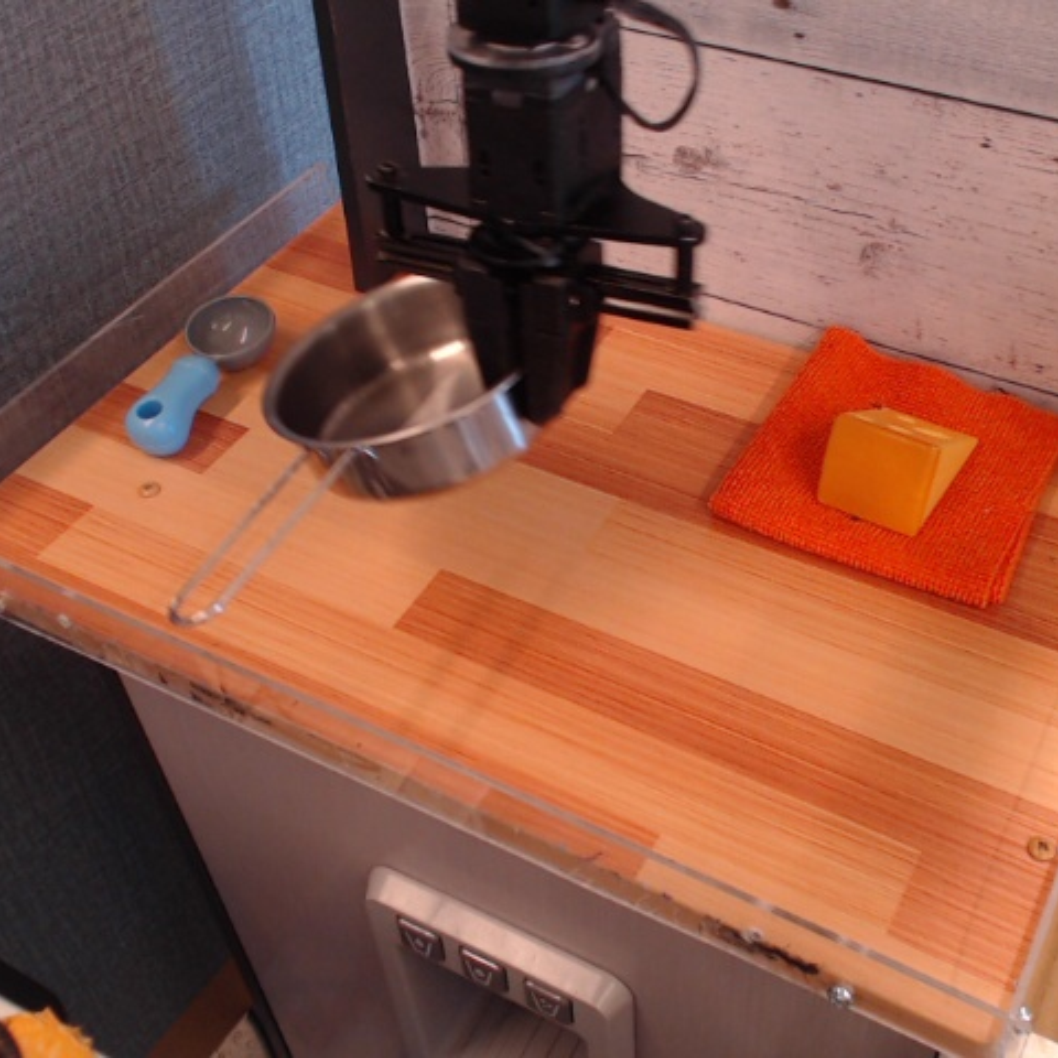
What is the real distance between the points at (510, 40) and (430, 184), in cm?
6.0
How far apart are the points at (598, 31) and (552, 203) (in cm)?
4.7
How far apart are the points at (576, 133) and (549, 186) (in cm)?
1.6
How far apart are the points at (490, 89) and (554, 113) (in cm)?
1.9
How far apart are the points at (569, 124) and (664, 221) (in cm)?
3.8
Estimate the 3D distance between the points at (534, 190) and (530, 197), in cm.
0.3
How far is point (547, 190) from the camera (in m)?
0.366
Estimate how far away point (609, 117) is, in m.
0.383
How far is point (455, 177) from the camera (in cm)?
39.7
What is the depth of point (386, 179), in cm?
39.5
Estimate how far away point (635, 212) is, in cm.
38.0
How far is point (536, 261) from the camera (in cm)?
39.4
